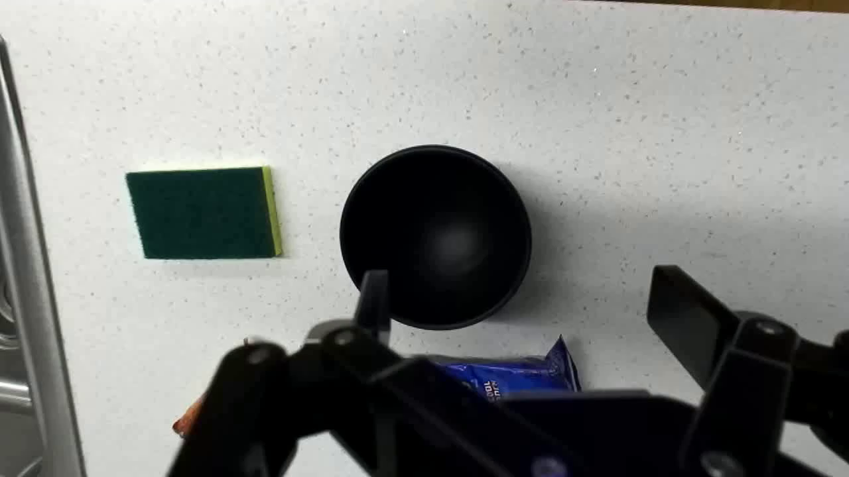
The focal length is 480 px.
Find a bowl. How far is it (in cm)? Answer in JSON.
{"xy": [438, 232], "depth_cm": 36.5}
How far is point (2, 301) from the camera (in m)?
0.458
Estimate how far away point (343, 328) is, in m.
0.116
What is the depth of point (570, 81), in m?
0.325
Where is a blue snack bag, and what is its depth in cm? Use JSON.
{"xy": [510, 376], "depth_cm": 35.6}
